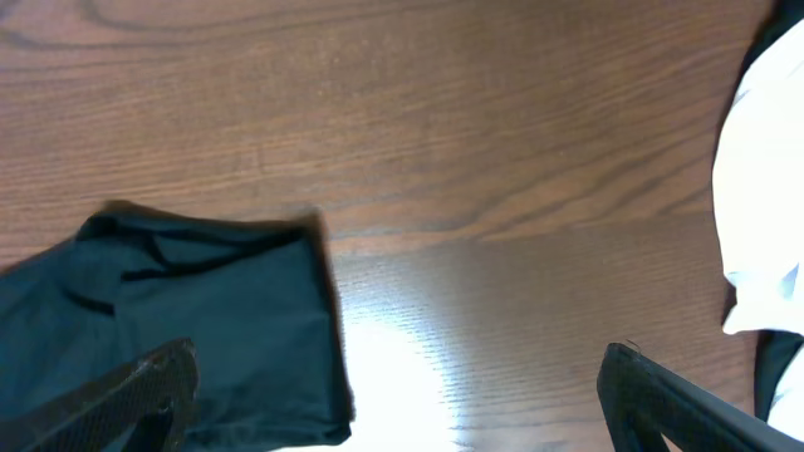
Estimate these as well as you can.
[INFO] fingertip distance (the black fabric at (155, 280)): 32.9 centimetres
